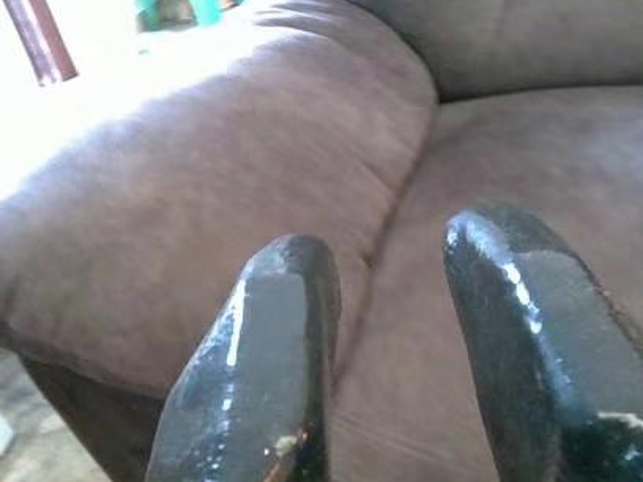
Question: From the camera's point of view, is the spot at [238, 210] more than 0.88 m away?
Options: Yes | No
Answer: No

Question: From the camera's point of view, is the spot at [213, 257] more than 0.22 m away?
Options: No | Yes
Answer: Yes

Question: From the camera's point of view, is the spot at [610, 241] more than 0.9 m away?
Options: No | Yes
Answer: No

